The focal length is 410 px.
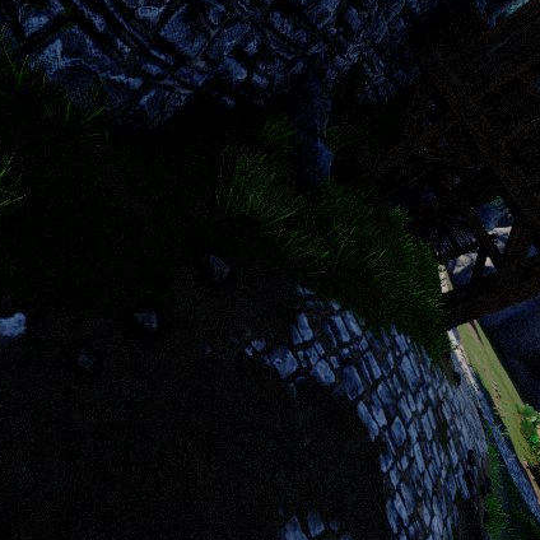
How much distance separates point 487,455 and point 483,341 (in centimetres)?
3109

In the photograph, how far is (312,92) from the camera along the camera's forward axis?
7.24 meters

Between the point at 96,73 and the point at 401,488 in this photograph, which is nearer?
the point at 96,73

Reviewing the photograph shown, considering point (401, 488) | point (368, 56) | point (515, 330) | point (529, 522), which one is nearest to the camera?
point (401, 488)

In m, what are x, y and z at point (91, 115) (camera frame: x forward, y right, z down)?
(4.03, -1.89, -1.64)

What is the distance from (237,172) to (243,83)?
5.65ft

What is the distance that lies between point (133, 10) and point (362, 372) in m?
5.04

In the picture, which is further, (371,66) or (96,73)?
(371,66)

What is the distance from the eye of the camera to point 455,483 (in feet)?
22.5

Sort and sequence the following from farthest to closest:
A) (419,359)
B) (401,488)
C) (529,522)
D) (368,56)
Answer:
(529,522) → (368,56) → (419,359) → (401,488)

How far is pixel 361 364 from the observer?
18.4ft

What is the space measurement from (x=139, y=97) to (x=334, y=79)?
192 inches

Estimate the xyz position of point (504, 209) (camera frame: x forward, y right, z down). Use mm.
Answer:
(47739, 26075, -7052)

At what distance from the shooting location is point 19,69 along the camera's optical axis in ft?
12.8

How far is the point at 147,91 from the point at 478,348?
35859 millimetres

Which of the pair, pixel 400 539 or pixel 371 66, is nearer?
pixel 400 539

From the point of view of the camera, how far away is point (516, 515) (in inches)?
783

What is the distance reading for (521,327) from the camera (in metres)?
43.7

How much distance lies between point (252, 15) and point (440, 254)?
15966 millimetres

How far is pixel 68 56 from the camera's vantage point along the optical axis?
391 centimetres

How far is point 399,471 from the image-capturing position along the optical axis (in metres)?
5.34

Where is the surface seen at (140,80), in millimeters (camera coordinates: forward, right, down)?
(4342, -1471, -2151)

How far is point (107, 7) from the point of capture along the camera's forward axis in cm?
378
